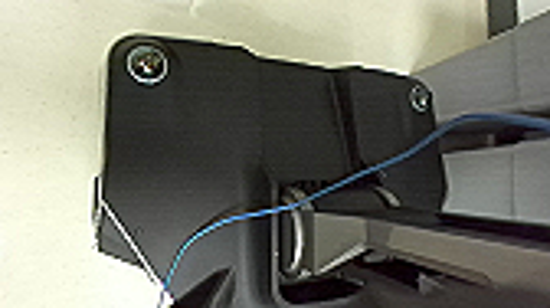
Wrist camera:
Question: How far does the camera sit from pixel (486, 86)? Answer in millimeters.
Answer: 788 millimeters, roughly.

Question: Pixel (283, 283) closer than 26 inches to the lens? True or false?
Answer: True

